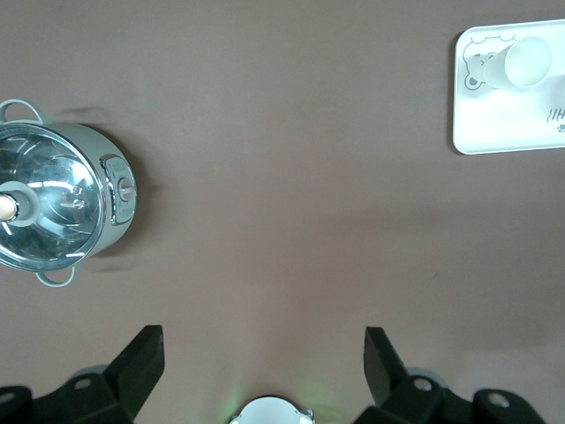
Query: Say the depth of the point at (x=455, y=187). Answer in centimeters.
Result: 66.3
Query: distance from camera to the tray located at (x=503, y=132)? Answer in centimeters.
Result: 63.8
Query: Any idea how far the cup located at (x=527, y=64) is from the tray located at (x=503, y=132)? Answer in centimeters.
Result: 11.9
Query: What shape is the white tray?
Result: Rectangular with rounded corners
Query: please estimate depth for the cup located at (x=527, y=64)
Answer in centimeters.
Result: 58.6
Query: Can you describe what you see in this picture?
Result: Your two black gripper fingers are above a plain surface with a pale electric pot with a glass lid on the left, a white tray holding a white cup at the upper right, and a rounded white object at the bottom.
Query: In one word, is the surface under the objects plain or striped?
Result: Plain
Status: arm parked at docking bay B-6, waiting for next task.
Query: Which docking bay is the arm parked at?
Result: The arm is parked at docking bay B-6.
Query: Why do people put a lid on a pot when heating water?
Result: A lid keeps heat and steam in, so the water boils faster.
